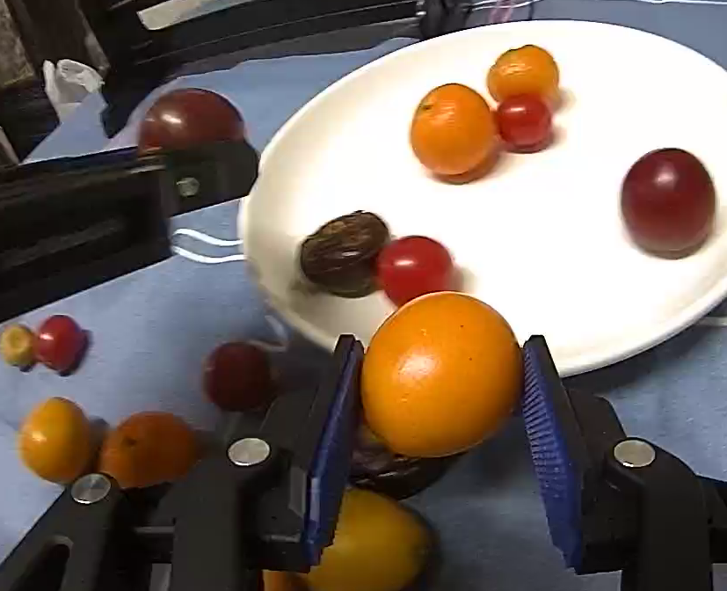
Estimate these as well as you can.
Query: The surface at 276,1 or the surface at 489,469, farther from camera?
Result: I'd go with the surface at 276,1.
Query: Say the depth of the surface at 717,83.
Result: The depth is 21.4 cm.
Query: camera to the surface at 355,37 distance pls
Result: Around 44.1 cm.
